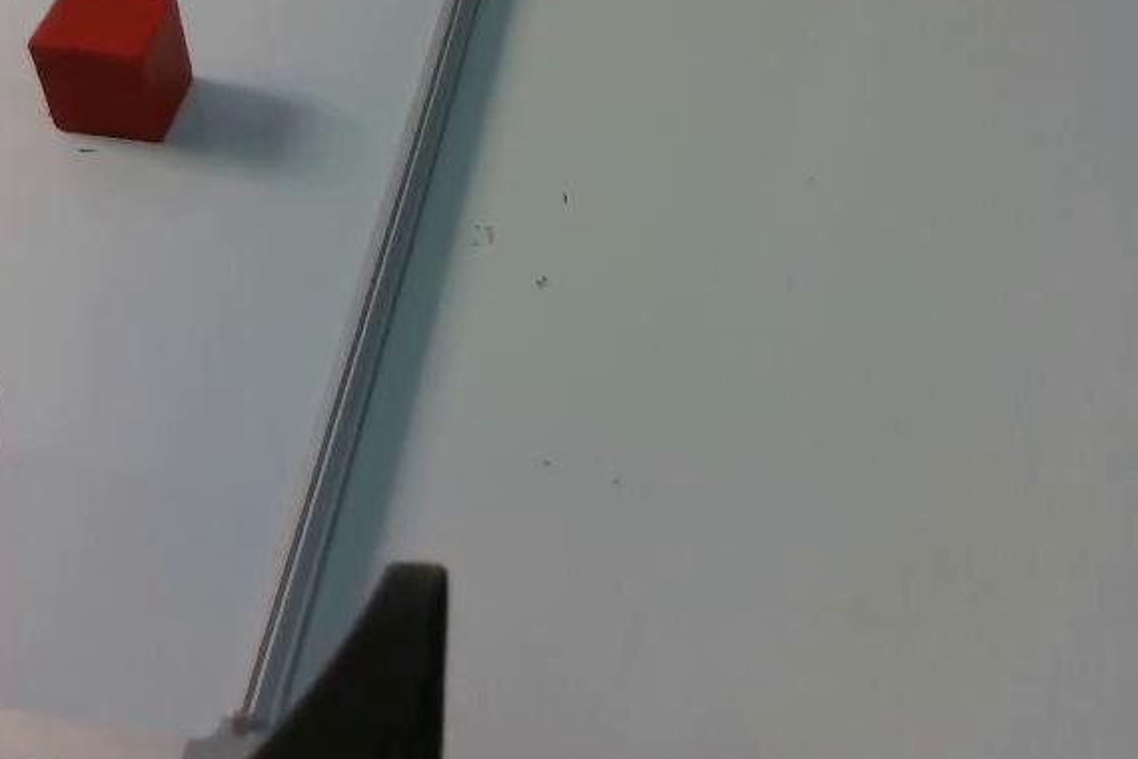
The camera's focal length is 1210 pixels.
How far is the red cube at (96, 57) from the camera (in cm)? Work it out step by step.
Physical size ≈ 7.2 cm
Edge pixels: (31, 50), (190, 69)
Size in the image = √((190 − 31)² + (69 − 50)²) = 160 px
Depth = focal length × physical size ÷ size in the image = 1210 × 7.2 ÷ 160 = 54.5 cm
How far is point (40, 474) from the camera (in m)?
0.45
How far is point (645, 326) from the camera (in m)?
0.50
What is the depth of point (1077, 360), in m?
0.49
